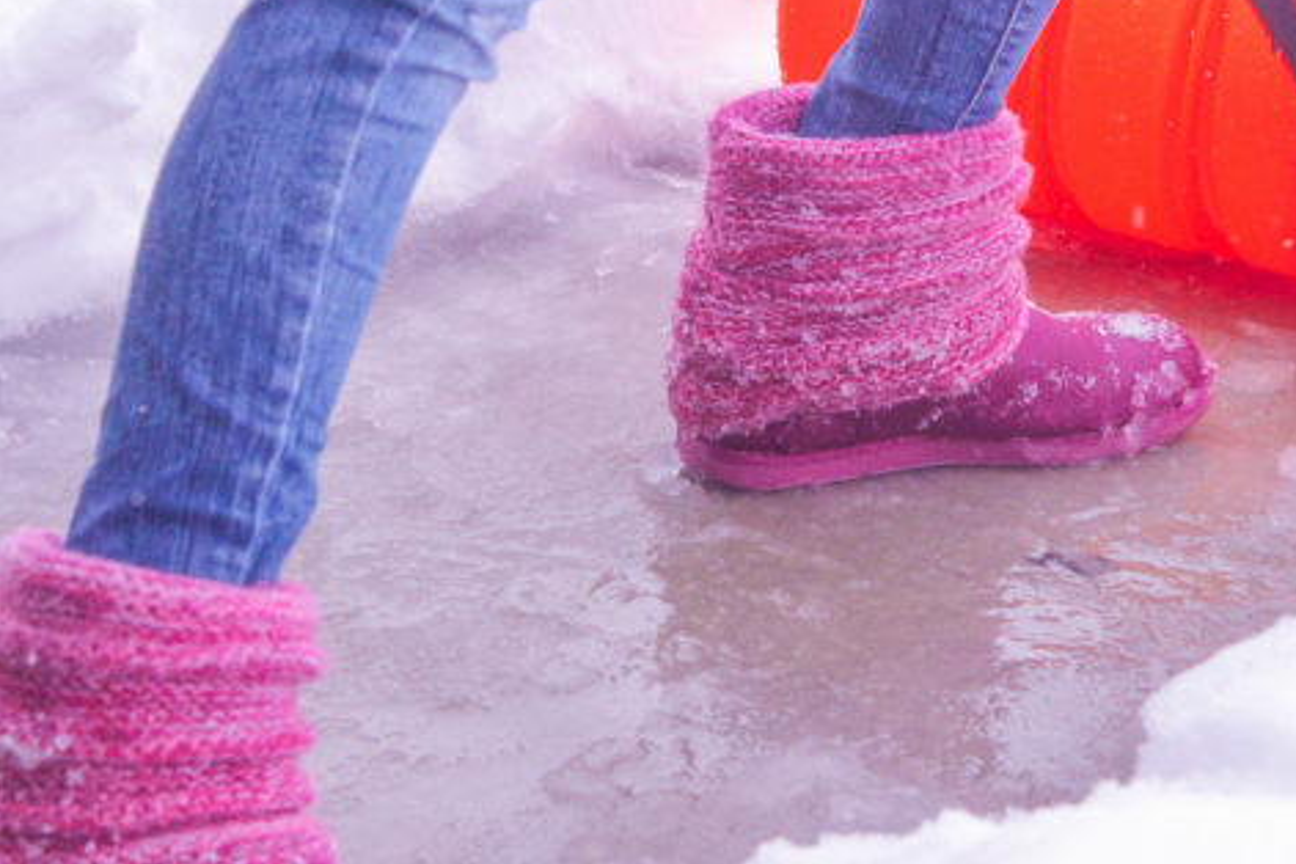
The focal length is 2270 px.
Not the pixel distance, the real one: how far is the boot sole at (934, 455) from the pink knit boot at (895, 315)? about 0.10 metres
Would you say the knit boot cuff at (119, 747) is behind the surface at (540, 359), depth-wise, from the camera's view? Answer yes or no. no
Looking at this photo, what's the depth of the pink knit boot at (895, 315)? about 1.21 metres
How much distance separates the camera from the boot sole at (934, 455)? about 1.27 metres
